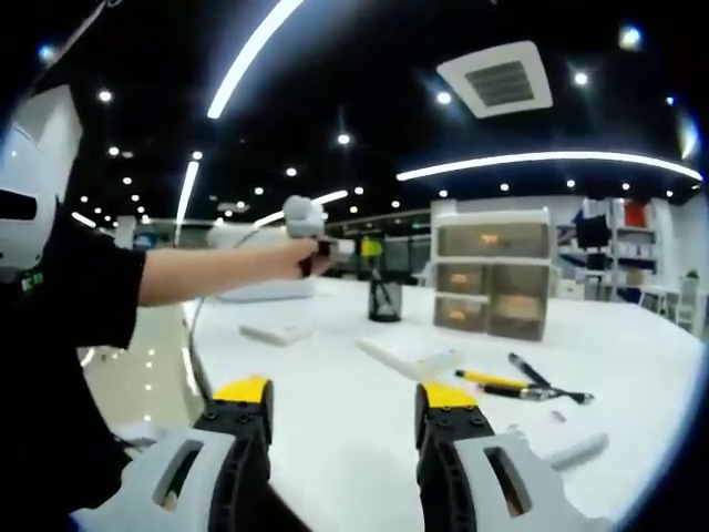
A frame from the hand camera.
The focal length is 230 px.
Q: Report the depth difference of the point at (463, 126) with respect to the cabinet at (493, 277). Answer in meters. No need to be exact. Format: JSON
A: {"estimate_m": 2.1}
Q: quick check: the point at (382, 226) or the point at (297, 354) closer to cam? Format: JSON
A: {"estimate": "point at (297, 354)"}
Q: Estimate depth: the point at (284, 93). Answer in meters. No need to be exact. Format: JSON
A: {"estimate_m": 2.0}
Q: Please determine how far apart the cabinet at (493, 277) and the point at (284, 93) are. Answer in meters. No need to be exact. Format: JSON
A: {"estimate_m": 2.9}
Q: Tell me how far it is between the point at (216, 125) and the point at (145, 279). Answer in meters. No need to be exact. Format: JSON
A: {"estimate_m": 3.4}
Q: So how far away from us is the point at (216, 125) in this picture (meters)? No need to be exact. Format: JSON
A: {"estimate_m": 2.4}
